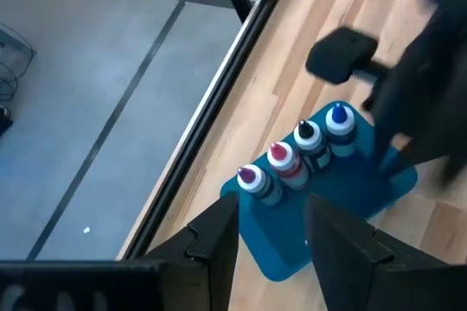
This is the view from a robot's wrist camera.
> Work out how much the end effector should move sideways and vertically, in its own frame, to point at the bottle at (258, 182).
0.4 centimetres to the left; 7.0 centimetres down
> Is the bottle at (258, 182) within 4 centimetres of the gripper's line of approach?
No
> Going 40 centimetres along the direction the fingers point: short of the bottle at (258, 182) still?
No
